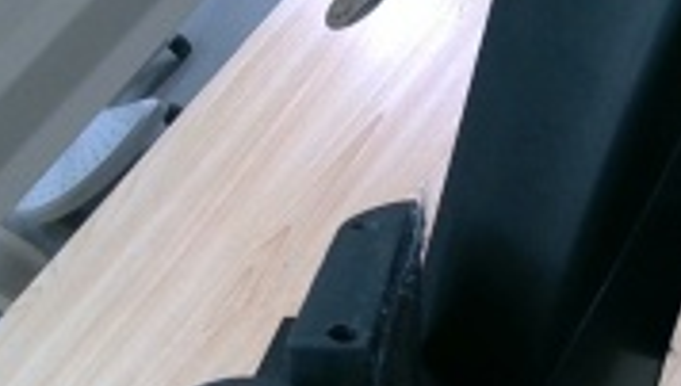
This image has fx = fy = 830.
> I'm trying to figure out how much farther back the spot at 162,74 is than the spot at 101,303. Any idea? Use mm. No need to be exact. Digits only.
1742
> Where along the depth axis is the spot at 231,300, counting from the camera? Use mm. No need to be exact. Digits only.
396
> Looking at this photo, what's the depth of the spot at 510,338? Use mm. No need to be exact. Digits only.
88
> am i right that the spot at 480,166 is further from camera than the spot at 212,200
no
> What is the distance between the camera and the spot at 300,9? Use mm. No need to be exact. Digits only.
538
